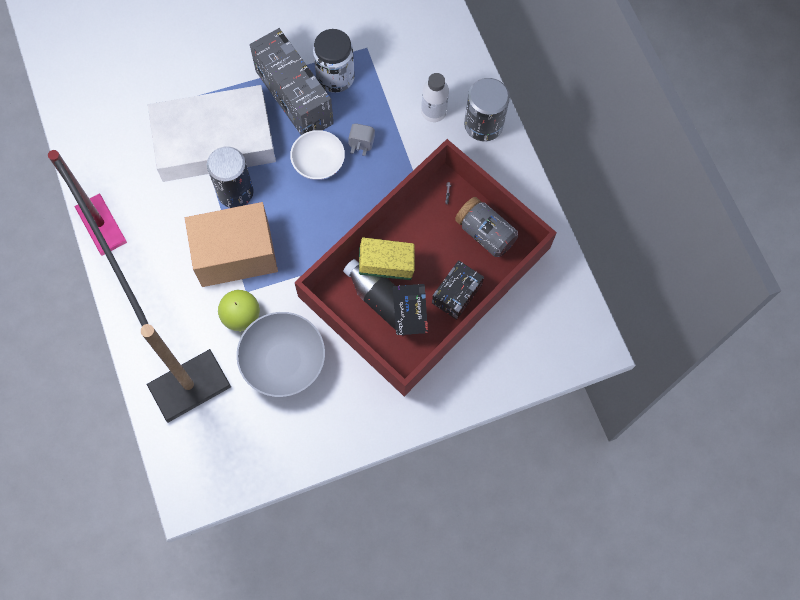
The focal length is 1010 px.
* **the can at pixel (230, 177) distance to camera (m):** 1.7
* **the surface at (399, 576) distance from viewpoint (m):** 2.6
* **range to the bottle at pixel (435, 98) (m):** 1.8
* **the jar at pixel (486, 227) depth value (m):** 1.8
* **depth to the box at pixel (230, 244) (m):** 1.7
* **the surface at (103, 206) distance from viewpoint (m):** 1.8
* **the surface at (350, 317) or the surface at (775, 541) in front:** surface at (350, 317)
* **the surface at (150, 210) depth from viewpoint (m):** 1.8
